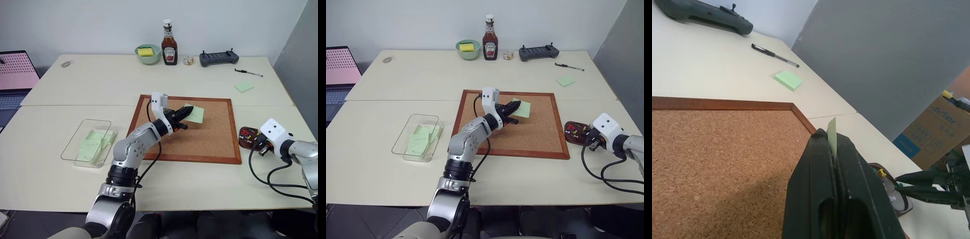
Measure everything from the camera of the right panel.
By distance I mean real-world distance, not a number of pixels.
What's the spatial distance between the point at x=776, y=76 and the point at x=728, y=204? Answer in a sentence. I get 32.3 cm.
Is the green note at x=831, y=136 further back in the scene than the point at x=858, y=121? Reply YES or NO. NO
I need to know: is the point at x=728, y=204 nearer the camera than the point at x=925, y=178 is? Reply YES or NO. YES
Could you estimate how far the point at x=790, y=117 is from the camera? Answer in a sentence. I'd say 31.1 cm.
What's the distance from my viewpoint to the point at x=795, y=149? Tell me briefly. 25.4 cm or so.
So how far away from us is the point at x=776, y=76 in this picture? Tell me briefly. 43.0 cm or so.
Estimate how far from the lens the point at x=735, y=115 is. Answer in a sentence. That's 24.0 cm.
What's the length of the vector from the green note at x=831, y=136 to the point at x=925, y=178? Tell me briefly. Somewhere around 26.1 cm.
